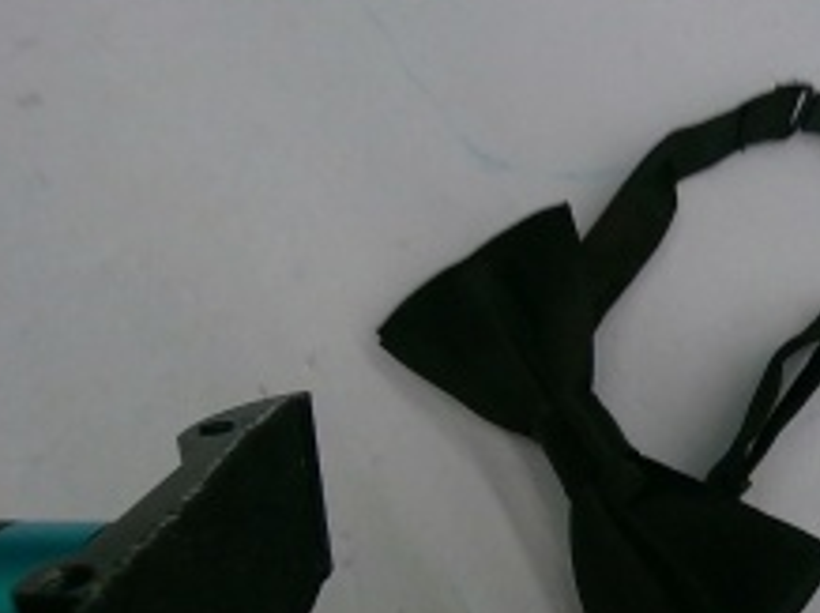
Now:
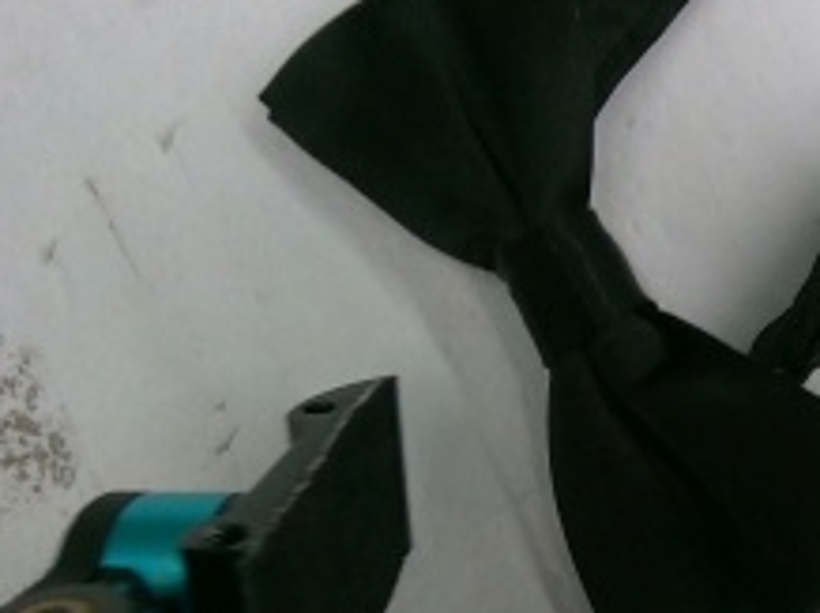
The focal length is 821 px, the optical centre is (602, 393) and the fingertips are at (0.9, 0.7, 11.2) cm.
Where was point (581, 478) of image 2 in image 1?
[595, 571]
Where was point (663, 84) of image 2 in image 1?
[636, 312]
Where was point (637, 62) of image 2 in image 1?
[617, 298]
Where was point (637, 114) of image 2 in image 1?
[620, 331]
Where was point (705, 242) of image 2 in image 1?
[669, 412]
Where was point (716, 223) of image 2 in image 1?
[675, 400]
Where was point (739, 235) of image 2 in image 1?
[691, 406]
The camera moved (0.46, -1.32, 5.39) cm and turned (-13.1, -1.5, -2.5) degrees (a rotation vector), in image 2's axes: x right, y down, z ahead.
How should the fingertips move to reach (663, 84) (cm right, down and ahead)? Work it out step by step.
Same point in image 1: (636, 312)
Lens distortion: small
Without the rotation = (636, 312) rotated by (13.1, 1.5, 2.5) degrees = (668, 116)
Disparity in y = 116 - 84 = 32 px
Pixels from centre = 116 - 393 = -277 px
Depth = (focal length * move down - pixels from centre * move ahead) / disparity = (821 * (-1.32) - (-277) * 5.39) / 32 = (-1083.72 - (-1493.03)) / 32 = 409.31 / 32 = 12.8 cm
Right of the camera = (x - centre x) * depth / focal length = (663 - 602) * 12.8 / 821 = 1.0 cm
Down from the camera = (y - centre y) * depth / focal length = (84 - 393) * 12.8 / 821 = -4.8 cm
Offset = (right, down, depth) - fingertips = (1.0, -4.8, 12.8) - (0.9, 0.7, 11.2) = (0.1, -5.5, 1.6) cm
Between the fingers? no
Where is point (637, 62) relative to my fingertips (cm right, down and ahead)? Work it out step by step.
Same point in image 1: (617, 298)
Lens distortion: small, but the point shifts too little to triangulate reliably
Estimated depth ~ 11.9 cm
Right of the camera = (x - centre x) * depth / focal length = (637 - 602) * 11.9 / 821 = 0.5 cm
Down from the camera = (y - centre y) * depth / focal length = (62 - 393) * 11.9 / 821 = -4.8 cm
Offset = (right, down, depth) - fingertips = (0.5, -4.8, 11.9) - (0.9, 0.7, 11.2) = (-0.4, -5.5, 0.7) cm
Between the fingers? no
